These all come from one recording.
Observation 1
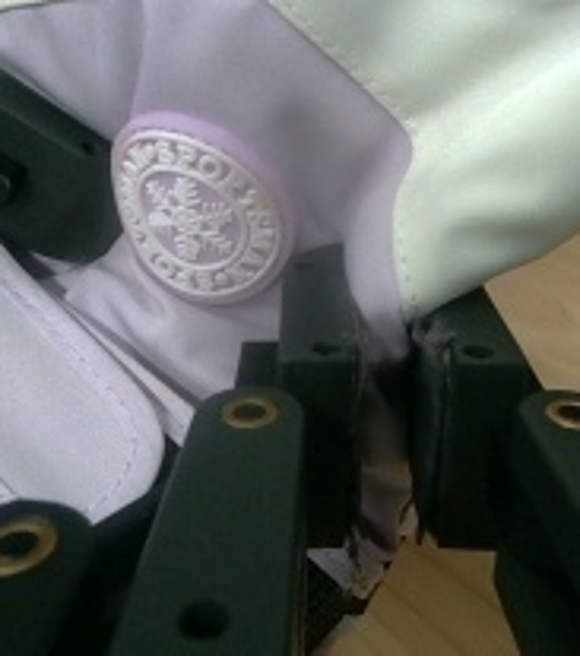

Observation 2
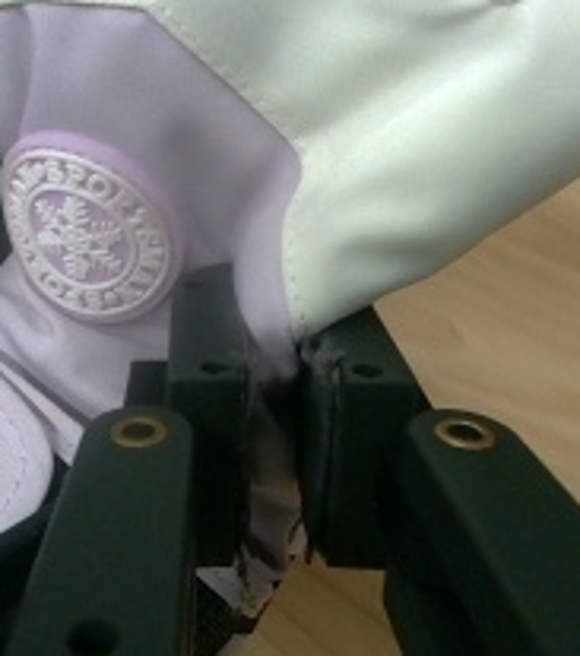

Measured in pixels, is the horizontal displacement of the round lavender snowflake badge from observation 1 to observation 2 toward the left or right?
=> Left
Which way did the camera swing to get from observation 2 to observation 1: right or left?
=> Left
